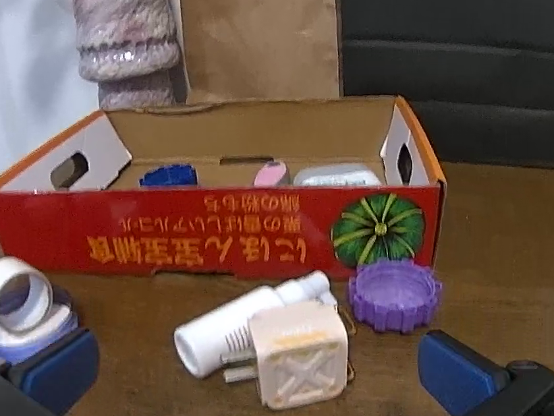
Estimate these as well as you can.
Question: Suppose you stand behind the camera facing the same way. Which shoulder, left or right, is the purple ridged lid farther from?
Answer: left

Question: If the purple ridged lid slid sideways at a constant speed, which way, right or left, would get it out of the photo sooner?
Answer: right

